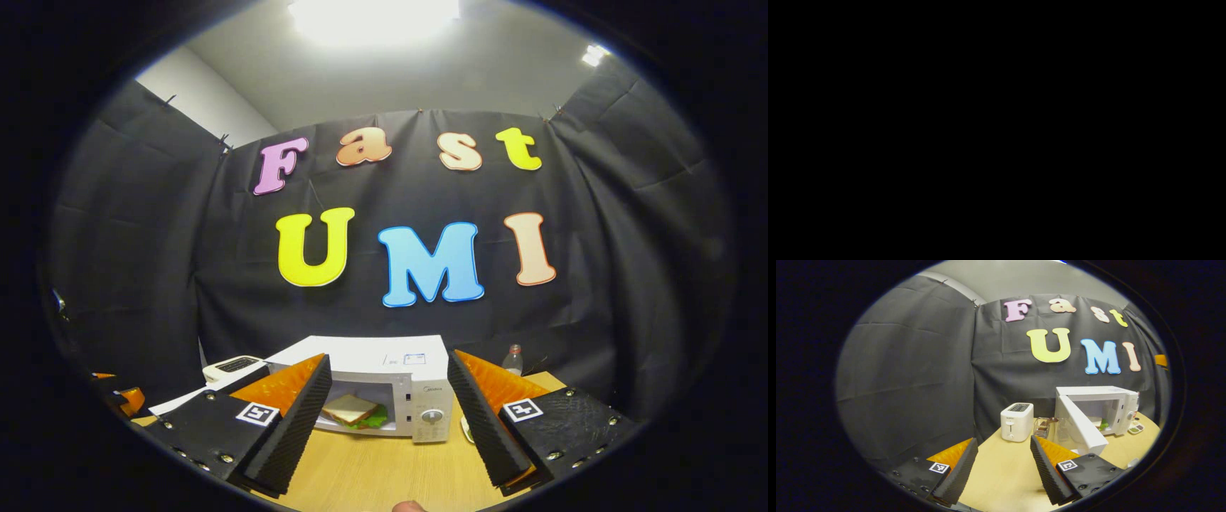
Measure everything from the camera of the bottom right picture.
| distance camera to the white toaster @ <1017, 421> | 47.7 cm |
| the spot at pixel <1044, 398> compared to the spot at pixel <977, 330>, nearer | the spot at pixel <1044, 398> |
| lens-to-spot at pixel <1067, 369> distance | 69.8 cm |
